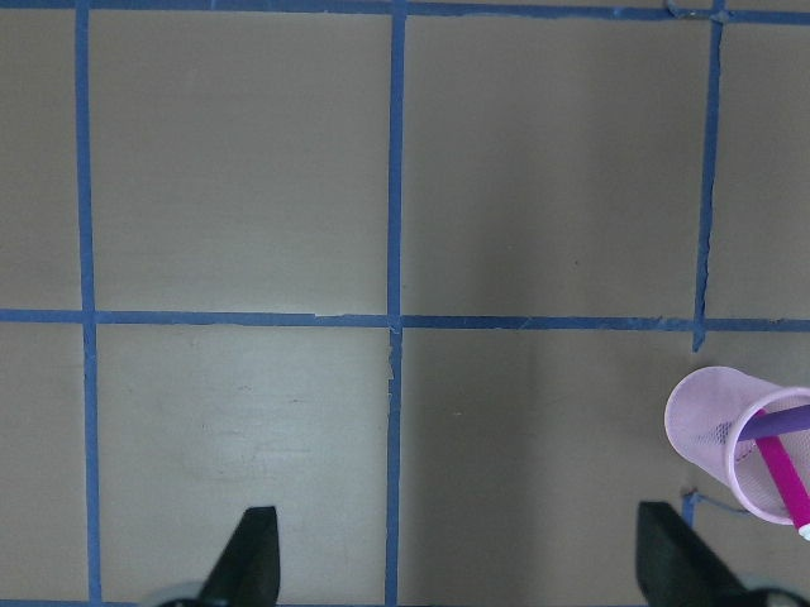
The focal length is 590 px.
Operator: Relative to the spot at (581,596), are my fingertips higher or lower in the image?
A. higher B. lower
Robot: A. higher
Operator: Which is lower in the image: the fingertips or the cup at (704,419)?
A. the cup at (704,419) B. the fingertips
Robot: B. the fingertips
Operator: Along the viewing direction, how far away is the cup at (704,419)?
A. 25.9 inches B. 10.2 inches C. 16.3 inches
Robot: C. 16.3 inches
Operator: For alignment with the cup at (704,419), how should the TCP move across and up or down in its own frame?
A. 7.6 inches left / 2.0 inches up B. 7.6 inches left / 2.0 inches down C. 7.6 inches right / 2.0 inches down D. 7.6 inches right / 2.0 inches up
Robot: C. 7.6 inches right / 2.0 inches down
